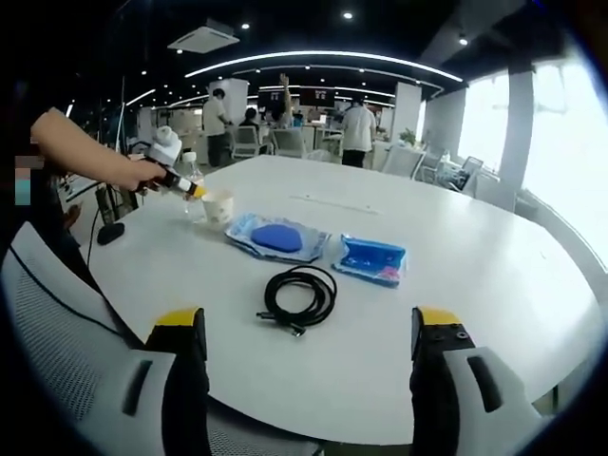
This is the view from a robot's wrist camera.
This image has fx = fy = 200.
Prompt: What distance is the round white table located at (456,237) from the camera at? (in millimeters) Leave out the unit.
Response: 487

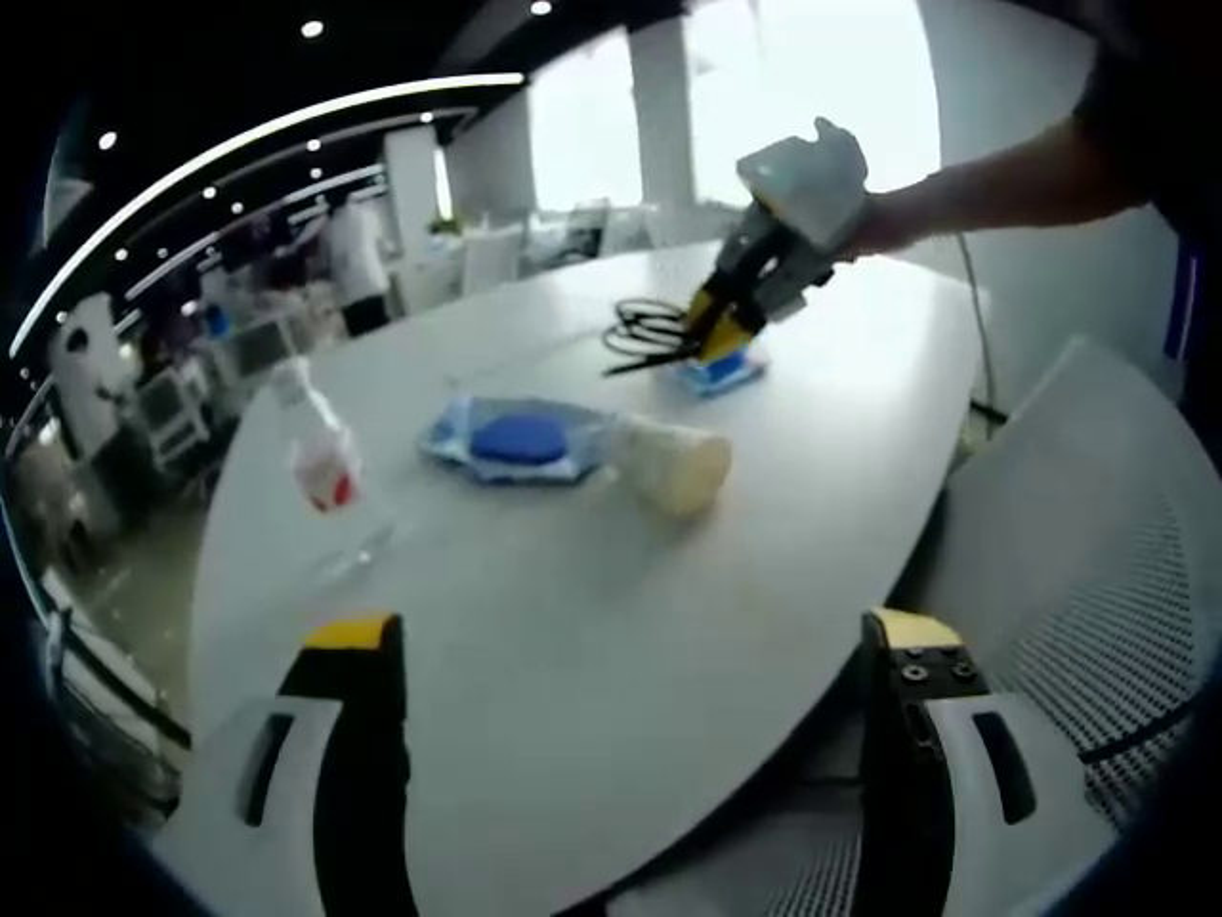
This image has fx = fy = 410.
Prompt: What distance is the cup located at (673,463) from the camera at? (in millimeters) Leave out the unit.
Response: 280

